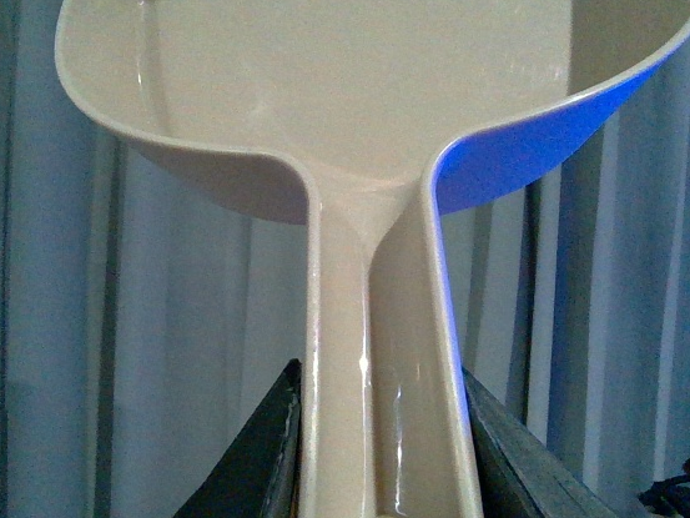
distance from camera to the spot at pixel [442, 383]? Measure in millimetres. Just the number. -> 79
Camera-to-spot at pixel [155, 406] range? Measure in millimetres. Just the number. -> 674
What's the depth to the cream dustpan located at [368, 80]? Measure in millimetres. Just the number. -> 195
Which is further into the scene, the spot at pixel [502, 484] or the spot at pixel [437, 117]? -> spot at pixel [437, 117]
